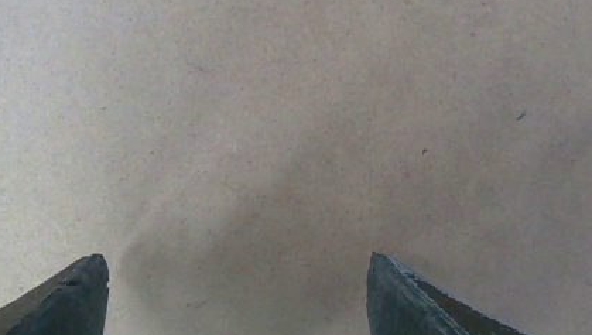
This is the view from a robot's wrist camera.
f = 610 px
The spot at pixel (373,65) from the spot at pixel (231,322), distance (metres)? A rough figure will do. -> Close to 0.08 metres.
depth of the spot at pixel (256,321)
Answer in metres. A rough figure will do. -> Somewhere near 0.16 metres.
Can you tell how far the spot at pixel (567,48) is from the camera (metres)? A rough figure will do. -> Around 0.16 metres.
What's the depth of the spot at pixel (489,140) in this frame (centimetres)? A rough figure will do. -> Close to 16 centimetres.
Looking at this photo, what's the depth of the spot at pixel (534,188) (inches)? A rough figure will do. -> 6 inches, roughly.
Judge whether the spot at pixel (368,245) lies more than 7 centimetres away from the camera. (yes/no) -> Yes
